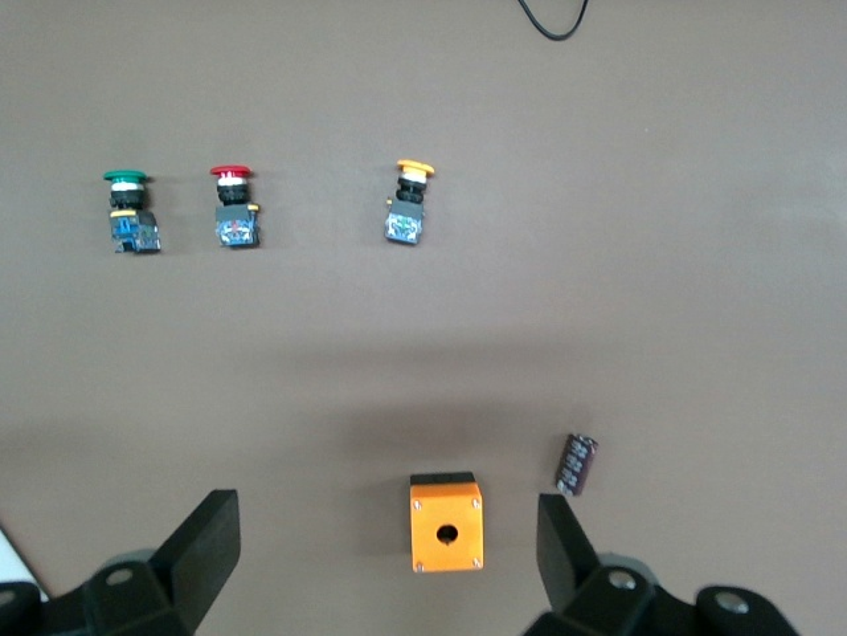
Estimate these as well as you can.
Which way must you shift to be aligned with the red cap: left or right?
Easy: left.
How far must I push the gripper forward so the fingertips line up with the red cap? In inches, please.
14.1 inches more.
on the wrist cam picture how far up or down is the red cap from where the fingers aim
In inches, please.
It's 6.5 inches up.
